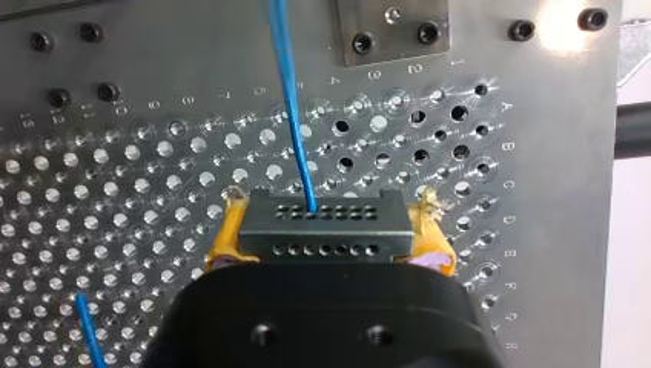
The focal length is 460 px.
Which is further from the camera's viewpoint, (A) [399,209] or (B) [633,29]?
(B) [633,29]

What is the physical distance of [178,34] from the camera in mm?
239

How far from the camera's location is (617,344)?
284mm

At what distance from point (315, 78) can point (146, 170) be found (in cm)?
11.3

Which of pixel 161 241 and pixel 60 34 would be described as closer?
pixel 60 34

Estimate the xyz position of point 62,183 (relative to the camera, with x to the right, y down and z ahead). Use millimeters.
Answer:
(-158, -4, 279)

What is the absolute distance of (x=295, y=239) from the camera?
11.1 cm

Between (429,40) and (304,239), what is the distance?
0.471 ft

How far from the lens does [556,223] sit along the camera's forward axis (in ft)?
0.805

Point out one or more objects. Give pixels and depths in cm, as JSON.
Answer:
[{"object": "connector", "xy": [320, 235], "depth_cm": 11.0}]

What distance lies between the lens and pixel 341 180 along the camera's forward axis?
0.832ft

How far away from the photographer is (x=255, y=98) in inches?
9.63

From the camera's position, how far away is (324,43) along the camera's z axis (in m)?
0.230

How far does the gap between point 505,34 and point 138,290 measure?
0.260 metres

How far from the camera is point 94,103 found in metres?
0.258

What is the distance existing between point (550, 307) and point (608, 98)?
0.118 m

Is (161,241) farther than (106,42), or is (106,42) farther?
(161,241)

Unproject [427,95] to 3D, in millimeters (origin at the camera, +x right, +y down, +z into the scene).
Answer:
(52, -47, 232)
